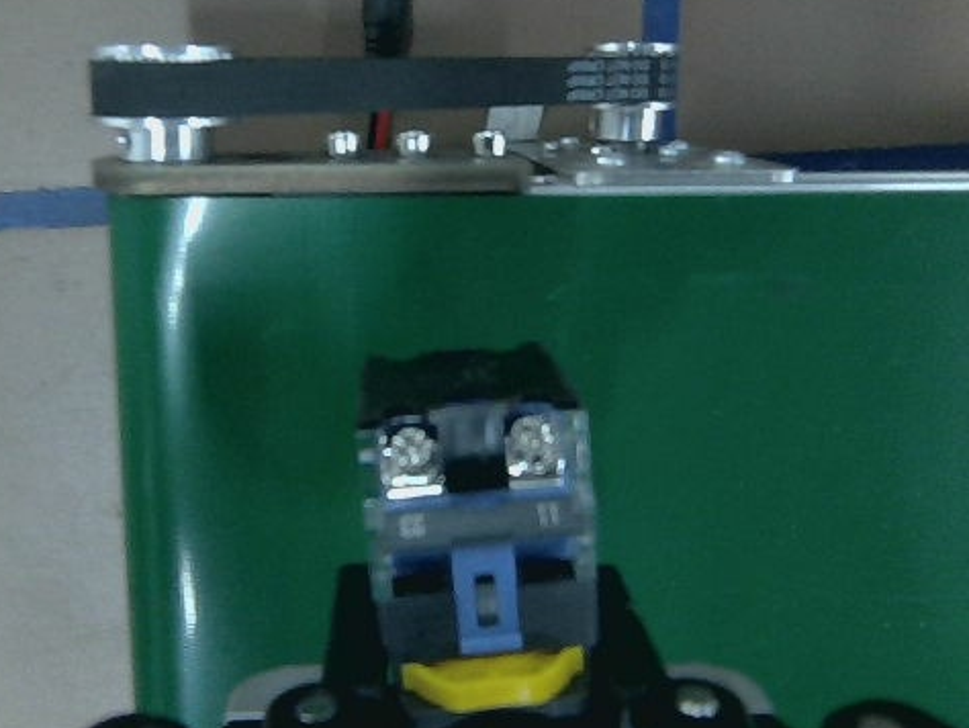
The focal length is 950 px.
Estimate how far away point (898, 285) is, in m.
0.197
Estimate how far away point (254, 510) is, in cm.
19.1
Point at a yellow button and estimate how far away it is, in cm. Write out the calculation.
Pixel: (516, 679)
Endpoints: (411, 691), (578, 674)
Size in the image = √((578 − 411)² + (691 − 674)²) = 168 px
True size ≈ 2.3 cm
Depth = focal length × true size ÷ size in the image = 950 × 2.3 ÷ 168 = 13.0 cm
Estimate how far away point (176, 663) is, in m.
0.196
